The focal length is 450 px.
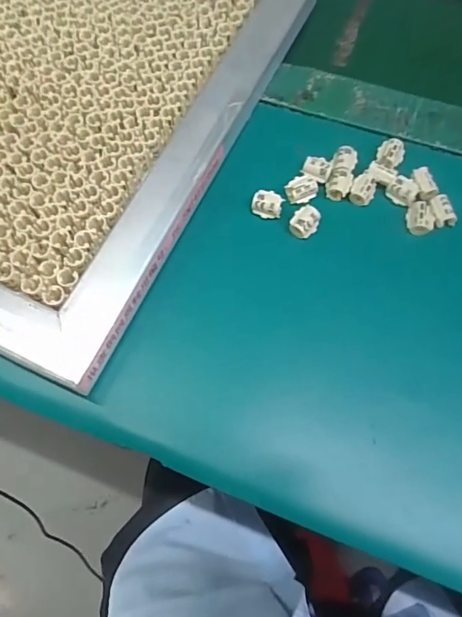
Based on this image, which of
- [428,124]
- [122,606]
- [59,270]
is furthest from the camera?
[122,606]

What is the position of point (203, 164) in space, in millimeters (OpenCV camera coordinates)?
(-21, -109, 342)

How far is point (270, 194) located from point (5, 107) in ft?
0.756

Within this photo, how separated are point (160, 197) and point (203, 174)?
38 mm

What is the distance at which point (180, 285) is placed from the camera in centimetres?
36.2

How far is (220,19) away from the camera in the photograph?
1.335 feet

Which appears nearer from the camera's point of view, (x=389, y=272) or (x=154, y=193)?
(x=154, y=193)

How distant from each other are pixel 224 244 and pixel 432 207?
162 millimetres

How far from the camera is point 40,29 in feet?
1.331

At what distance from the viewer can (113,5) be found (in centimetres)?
41.6

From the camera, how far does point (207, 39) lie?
0.397 m

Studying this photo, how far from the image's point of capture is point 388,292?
0.380 meters

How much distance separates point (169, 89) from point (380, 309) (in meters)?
0.256

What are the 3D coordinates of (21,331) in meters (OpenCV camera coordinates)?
(-0.136, 0.015, 0.292)

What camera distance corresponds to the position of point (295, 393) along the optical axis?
407 mm

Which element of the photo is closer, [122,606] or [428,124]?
[428,124]

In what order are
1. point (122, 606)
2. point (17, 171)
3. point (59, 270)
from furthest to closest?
point (122, 606)
point (17, 171)
point (59, 270)

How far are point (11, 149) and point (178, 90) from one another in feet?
0.467

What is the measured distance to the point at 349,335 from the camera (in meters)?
0.392

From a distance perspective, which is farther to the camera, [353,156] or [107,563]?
[107,563]

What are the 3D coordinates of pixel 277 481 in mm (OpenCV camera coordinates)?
(42, 155, 404)

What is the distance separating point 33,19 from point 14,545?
3.062 ft

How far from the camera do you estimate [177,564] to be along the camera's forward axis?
44.3 cm
